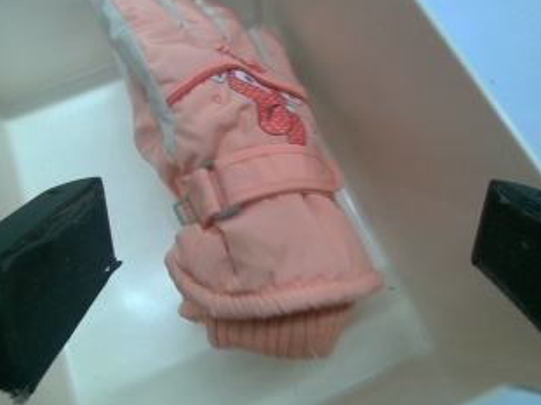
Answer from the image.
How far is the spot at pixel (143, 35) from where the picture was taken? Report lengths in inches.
6.6 inches

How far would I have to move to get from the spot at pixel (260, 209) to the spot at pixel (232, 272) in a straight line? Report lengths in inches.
1.0 inches

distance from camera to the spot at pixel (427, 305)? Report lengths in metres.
0.220 metres

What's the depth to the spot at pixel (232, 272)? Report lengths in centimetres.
14.4 centimetres

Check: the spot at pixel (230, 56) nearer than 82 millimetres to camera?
nope

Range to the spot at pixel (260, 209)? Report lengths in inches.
5.8 inches

